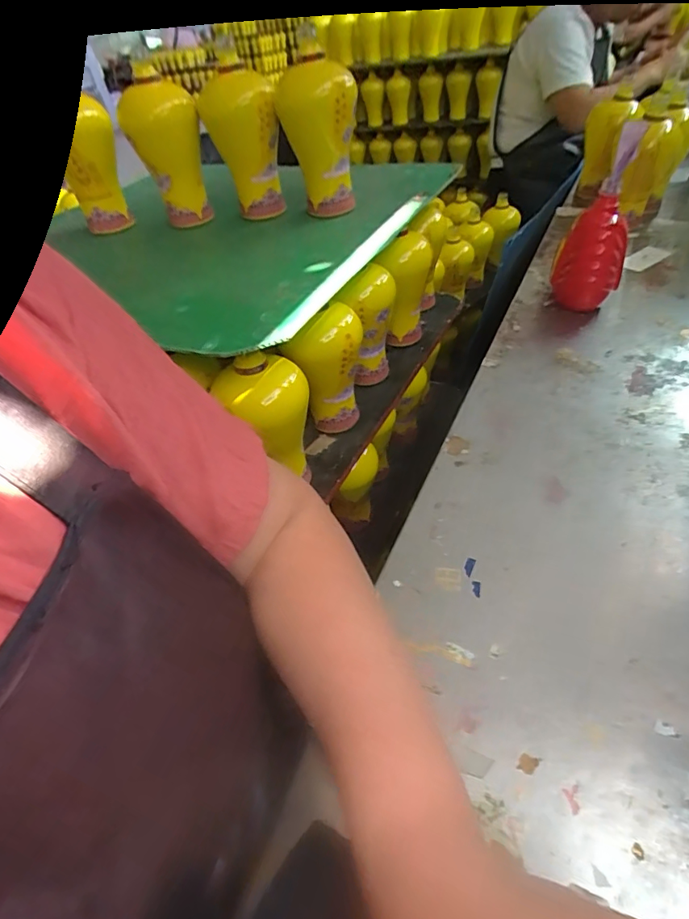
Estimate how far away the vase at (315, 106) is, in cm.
58.6
